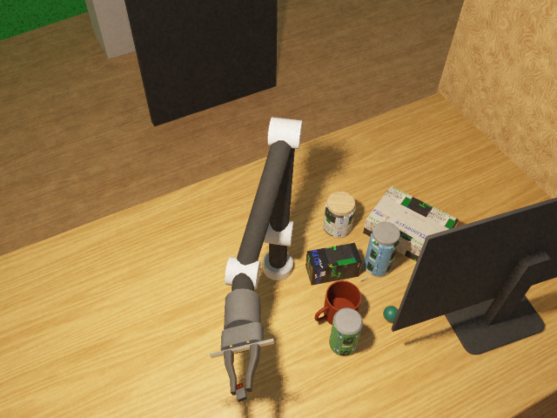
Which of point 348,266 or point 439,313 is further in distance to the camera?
point 348,266

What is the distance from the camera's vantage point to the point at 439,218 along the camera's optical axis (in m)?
1.499

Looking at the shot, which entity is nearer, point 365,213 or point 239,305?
point 239,305

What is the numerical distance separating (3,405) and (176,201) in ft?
2.180

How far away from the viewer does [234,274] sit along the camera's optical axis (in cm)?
115.6

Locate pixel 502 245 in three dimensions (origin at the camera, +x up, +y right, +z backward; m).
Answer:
(-0.071, 0.439, -1.094)

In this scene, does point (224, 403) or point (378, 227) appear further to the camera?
point (378, 227)

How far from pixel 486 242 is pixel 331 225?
507 mm

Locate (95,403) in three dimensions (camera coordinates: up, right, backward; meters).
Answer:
(-0.433, -0.408, -1.245)

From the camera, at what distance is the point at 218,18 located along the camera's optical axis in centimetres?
248.5

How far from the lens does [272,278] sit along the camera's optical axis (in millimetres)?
1439

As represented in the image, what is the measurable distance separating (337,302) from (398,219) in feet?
0.934

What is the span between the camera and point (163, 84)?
259.6 centimetres

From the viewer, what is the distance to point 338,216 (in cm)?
146.0

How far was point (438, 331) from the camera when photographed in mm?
1365

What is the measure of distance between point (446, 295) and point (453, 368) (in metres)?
0.225

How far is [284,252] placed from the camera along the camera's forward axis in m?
1.379
